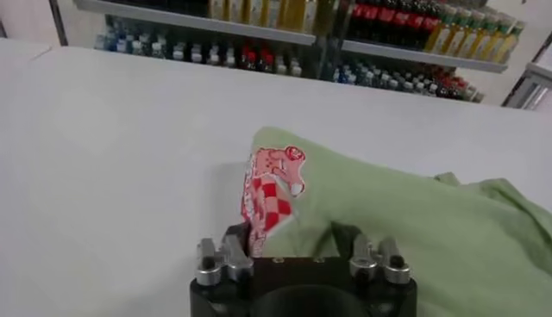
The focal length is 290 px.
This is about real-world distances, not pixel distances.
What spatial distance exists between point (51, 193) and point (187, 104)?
0.196m

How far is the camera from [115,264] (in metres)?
0.198

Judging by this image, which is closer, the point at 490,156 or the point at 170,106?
the point at 170,106

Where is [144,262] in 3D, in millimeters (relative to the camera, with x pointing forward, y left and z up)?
(203, 94, -71)

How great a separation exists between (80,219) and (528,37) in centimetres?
212.4

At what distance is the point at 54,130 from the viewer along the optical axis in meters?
0.296

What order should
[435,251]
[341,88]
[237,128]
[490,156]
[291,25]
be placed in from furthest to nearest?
[291,25] > [341,88] > [490,156] > [237,128] > [435,251]

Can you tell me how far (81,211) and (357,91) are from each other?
0.474 m

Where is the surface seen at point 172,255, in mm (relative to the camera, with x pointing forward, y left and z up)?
(211, 77, -69)

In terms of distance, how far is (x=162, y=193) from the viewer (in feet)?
0.842

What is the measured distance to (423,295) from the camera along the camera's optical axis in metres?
0.219

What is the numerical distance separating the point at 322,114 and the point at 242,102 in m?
0.122

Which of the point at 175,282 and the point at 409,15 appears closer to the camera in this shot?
the point at 175,282

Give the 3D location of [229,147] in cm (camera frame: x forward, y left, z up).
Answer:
(32.9, 5.3, 1.8)

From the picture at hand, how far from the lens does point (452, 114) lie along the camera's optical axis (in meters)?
0.539

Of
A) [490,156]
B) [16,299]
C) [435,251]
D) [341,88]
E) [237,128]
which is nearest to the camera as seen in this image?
[16,299]

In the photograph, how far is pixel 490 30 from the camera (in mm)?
1274

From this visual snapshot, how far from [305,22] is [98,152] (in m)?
1.072

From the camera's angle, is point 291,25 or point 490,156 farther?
point 291,25

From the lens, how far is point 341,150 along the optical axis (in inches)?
14.49

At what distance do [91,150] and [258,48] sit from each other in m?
1.178

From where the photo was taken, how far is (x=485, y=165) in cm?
41.1

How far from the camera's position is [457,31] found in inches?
49.36
